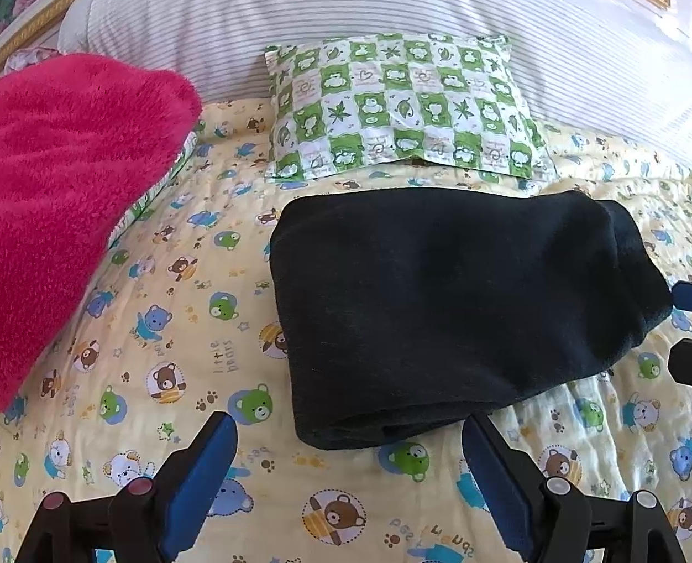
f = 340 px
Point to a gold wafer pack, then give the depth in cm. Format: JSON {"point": null, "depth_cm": null}
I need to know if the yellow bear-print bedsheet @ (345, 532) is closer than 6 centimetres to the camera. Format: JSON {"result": false}
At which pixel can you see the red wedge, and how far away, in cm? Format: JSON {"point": null, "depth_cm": null}
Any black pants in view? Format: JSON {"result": true}
